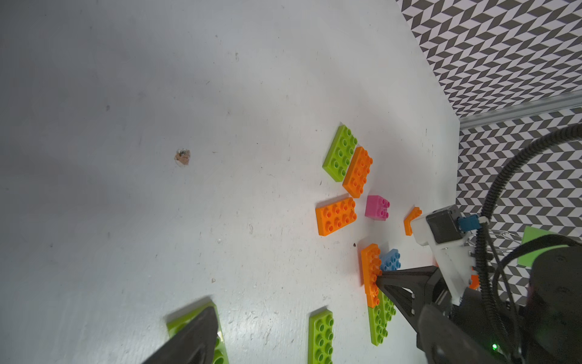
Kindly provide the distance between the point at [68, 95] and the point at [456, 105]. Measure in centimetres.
86.8 centimetres or so.
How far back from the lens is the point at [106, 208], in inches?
4.9 inches, roughly.
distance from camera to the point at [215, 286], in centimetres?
I'd say 16.9 centimetres.
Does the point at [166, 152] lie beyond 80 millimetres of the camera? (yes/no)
yes
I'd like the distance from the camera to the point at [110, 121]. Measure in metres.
About 0.126 metres from the camera.
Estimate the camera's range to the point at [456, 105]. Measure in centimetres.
Roughly 67.5 centimetres from the viewpoint.
